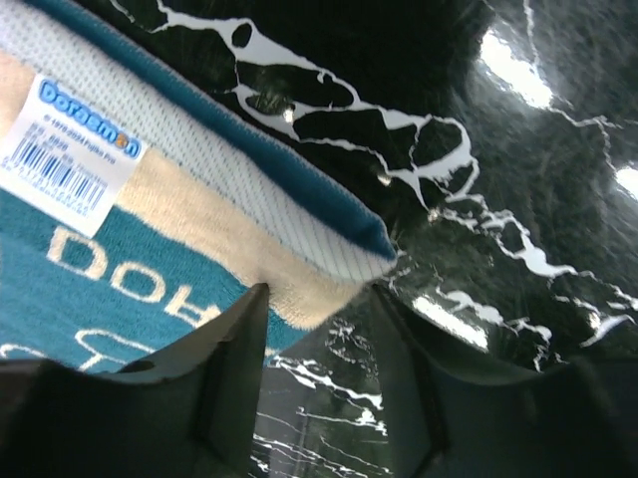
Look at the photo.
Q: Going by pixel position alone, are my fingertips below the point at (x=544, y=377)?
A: No.
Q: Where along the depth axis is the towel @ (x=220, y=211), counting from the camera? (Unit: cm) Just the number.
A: 13.2
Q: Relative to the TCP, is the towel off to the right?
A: No.
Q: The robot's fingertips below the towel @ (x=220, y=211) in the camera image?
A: Yes.
